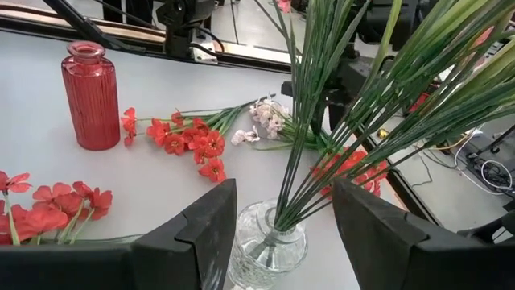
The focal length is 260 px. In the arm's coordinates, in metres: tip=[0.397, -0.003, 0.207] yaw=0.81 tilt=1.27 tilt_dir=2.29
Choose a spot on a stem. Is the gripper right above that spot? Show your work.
Stem: at (14, 237)
Where the gripper would land: below the image
Gap right in the image ~ -0.172 m
Gap up in the image ~ 0.045 m
Image right, in the arm's axes = (cos(yaw), sin(yaw)) = (cos(0.81), sin(0.81)) = (0.689, 0.724)
Image up, in the arm's axes = (-sin(yaw), cos(yaw)) = (-0.724, 0.689)
Move = gap right * image right + gap up * image up = -0.172 * (0.689, 0.724) + 0.045 * (-0.724, 0.689) = (-0.151, -0.094) m
Target = tip + move = (0.397, -0.003) + (-0.151, -0.094) = (0.246, -0.097) m
Length of the move = sqrt((-0.151)**2 + (-0.094)**2) = 0.178 m
Lined up (within 0.02 m)? 0.178 >= 0.02, so no
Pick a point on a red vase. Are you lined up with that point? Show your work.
Red vase: at (88, 68)
Where the gripper would land: below the image
Gap right in the image ~ -0.183 m
Gap up in the image ~ 0.201 m
Image right, in the arm's axes = (cos(yaw), sin(yaw)) = (cos(0.81), sin(0.81)) = (0.689, 0.724)
Image up, in the arm's axes = (-sin(yaw), cos(yaw)) = (-0.724, 0.689)
Move = gap right * image right + gap up * image up = -0.183 * (0.689, 0.724) + 0.201 * (-0.724, 0.689) = (-0.272, 0.006) m
Target = tip + move = (0.397, -0.003) + (-0.272, 0.006) = (0.125, 0.003) m
Length of the move = sqrt((-0.272)**2 + 0.006**2) = 0.272 m
Lined up (within 0.02 m)? 0.272 >= 0.02, so no
